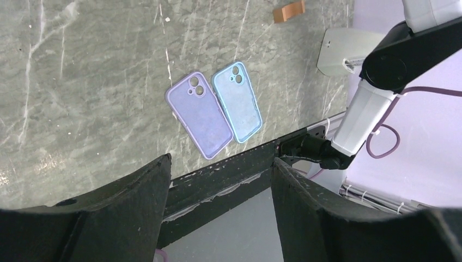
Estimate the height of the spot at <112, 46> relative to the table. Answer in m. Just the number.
0.000

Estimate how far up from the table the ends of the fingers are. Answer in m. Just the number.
0.241

